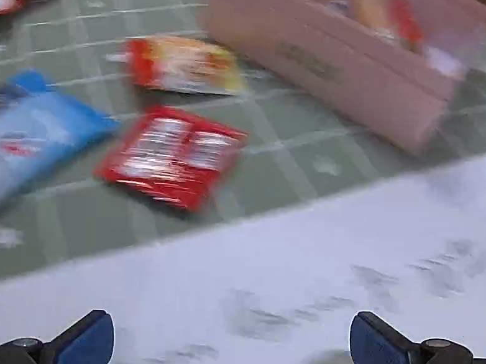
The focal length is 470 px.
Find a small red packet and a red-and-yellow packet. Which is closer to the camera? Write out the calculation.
Small red packet: pixel (173, 156), depth ≈ 28.2 cm
Red-and-yellow packet: pixel (184, 63), depth ≈ 32.9 cm
Depths: 28.2 < 32.9
Answer: small red packet
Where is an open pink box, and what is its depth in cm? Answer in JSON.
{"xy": [340, 37], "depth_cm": 30.4}
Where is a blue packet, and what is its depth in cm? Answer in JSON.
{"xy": [7, 136], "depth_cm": 26.9}
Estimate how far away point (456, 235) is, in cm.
28.2
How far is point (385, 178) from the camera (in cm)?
30.7
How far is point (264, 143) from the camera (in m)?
0.312
